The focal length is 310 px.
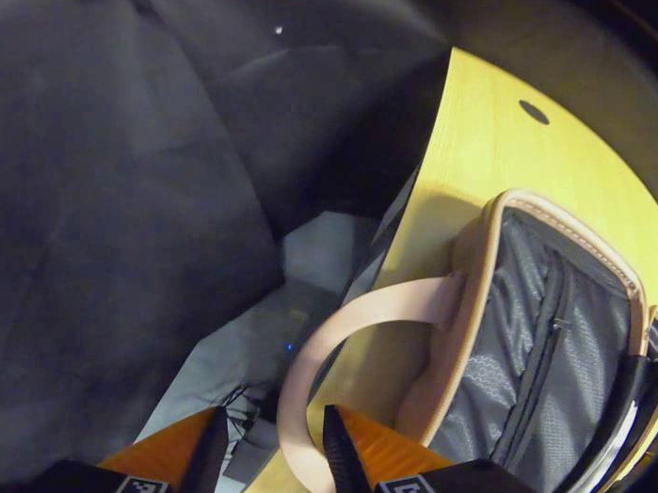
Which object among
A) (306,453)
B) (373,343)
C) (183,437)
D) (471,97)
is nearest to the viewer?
(183,437)

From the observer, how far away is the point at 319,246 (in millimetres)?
936

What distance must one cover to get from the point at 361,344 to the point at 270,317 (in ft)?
2.409

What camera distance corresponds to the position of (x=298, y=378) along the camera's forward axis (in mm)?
132

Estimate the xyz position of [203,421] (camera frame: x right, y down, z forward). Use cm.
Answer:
(-5.3, 8.6, 10.4)

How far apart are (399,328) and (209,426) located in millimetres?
127

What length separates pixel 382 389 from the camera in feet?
0.543

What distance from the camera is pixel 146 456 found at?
0.066 meters

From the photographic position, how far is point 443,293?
150 millimetres

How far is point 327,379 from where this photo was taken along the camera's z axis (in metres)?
0.163

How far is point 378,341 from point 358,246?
2.537 feet

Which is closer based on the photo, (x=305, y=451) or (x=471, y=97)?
(x=305, y=451)

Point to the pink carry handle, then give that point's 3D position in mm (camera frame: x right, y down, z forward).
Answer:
(297, 396), at (-13, 81, 129)

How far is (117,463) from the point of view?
0.056 metres

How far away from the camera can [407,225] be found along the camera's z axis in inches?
8.41

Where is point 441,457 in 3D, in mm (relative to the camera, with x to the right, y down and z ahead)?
(45, 82, 77)

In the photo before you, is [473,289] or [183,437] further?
[473,289]

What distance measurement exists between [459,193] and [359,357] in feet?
0.547
